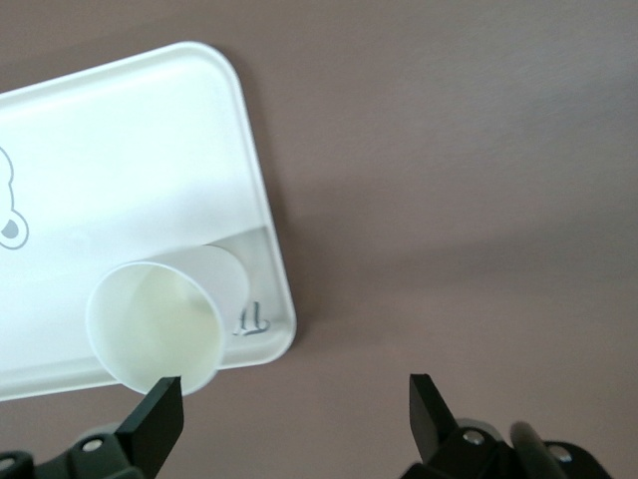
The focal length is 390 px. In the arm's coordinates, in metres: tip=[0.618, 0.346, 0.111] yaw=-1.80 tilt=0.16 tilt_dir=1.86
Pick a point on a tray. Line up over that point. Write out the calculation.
Tray: pixel (130, 164)
Where the gripper would land: (327, 294)
Error right in the image ≈ -0.136 m
Error up in the image ≈ 0.093 m
Image right, in the arm's axes = (cos(yaw), sin(yaw)) = (cos(-1.80), sin(-1.80)) = (-0.227, -0.974)
Image up, in the arm's axes = (-sin(yaw), cos(yaw)) = (0.974, -0.227)
Move = error right × image right + error up × image up = -0.136 × (-0.227, -0.974) + 0.093 × (0.974, -0.227) = (0.121, 0.111) m
New position = tip + move = (0.618, 0.346) + (0.121, 0.111) = (0.739, 0.457) m
Length of the move = √(0.121² + 0.111²) = 0.164 m
Lined up to begin with (within 0.02 m)? 0.164 ≥ 0.02, so no
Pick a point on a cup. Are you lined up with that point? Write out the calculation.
Cup: pixel (162, 313)
Where the gripper would land: (327, 294)
Error right in the image ≈ -0.105 m
Error up in the image ≈ -0.006 m
Image right, in the arm's axes = (cos(yaw), sin(yaw)) = (cos(-1.80), sin(-1.80)) = (-0.227, -0.974)
Image up, in the arm's axes = (-sin(yaw), cos(yaw)) = (0.974, -0.227)
Move = error right × image right + error up × image up = -0.105 × (-0.227, -0.974) + (-0.006) × (0.974, -0.227) = (0.018, 0.104) m
New position = tip + move = (0.618, 0.346) + (0.018, 0.104) = (0.636, 0.450) m
Length of the move = √(0.018² + 0.104²) = 0.106 m
Lined up (within 0.02 m)? 0.106 ≥ 0.02, so no
